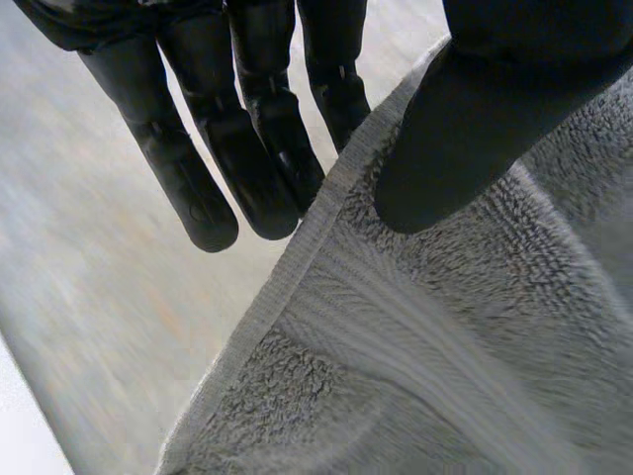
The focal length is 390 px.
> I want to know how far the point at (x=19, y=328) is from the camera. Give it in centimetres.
around 61.4 centimeters
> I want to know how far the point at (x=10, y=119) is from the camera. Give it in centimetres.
around 75.4 centimeters
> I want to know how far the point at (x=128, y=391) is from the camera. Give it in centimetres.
around 57.5 centimeters
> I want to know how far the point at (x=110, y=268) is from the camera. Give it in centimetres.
around 63.9 centimeters
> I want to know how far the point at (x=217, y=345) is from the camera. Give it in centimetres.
around 59.0 centimeters
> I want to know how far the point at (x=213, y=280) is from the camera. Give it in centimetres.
around 62.4 centimeters
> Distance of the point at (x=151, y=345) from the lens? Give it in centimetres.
around 59.5 centimeters
